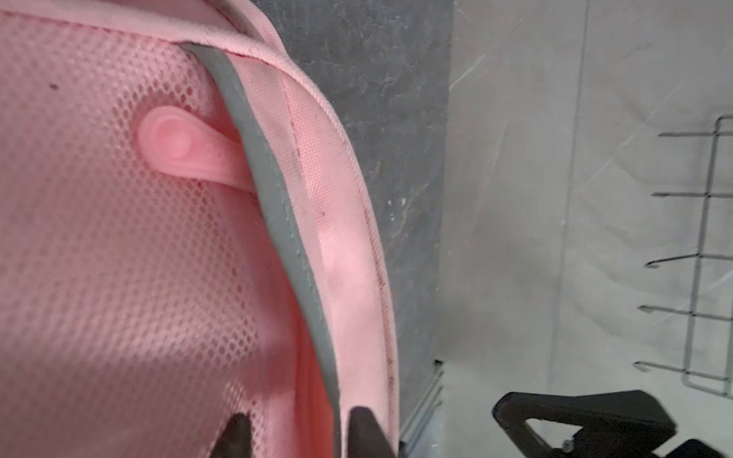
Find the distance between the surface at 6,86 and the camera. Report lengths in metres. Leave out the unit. 0.056
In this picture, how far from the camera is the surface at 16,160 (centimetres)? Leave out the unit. 5.7
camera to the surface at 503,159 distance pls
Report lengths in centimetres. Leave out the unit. 71.5
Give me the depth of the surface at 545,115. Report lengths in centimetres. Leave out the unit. 67.9
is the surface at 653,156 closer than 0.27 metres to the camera nope
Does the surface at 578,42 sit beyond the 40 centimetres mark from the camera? yep
